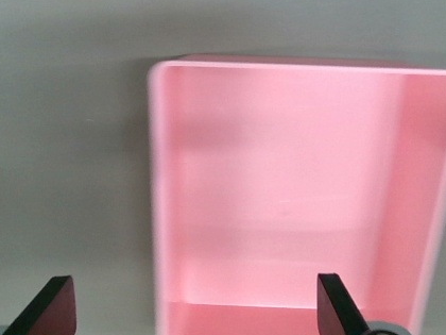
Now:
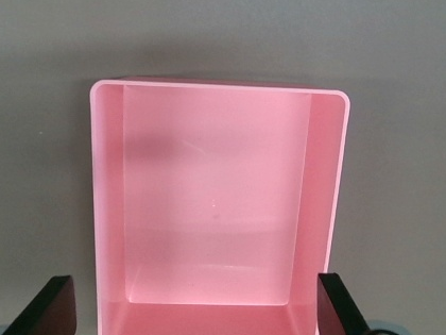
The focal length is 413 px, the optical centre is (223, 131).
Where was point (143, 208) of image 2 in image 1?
[205, 203]
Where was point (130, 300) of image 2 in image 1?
[190, 301]
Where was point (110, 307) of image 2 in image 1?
[171, 308]
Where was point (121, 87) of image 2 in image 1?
[185, 69]
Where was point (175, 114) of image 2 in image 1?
[243, 97]
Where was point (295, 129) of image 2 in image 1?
[383, 113]
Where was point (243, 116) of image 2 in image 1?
[322, 99]
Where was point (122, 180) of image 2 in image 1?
[182, 172]
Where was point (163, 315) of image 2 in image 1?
[226, 318]
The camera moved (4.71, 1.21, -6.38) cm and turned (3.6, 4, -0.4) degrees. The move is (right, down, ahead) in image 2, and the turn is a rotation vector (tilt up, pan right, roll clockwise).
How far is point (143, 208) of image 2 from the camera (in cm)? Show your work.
In image 1: (205, 203)
Lens distortion: small
With the camera's turn undone = (205, 203) rotated by (-3.6, -4, 0.4) degrees = (175, 230)
Parallax in x = 175 − 143 = 32 px
Pixels from centre = 175 − 223 = -48 px
Depth = (focal length × move right − pixels from centre × move ahead) / parallax = (413 × 4.71 − (-48) × (-6.38)) / 32 = (1945.23 − 306.24) / 32 = 1638.99 / 32 = 51.2 cm
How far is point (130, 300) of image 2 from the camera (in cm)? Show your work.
In image 1: (190, 301)
Lens distortion: small
With the camera's turn undone = (190, 301) rotated by (-3.6, -4, 0.4) degrees = (158, 333)
Parallax in y = 333 − 300 = 33 px
Pixels from centre = 333 − 131 = 202 px
Depth = (focal length × move down − pixels from centre × move ahead) / parallax = (413 × 1.21 − 202 × (-6.38)) / 33 = (499.73 − (-1288.76)) / 33 = 1788.49 / 33 = 54.2 cm
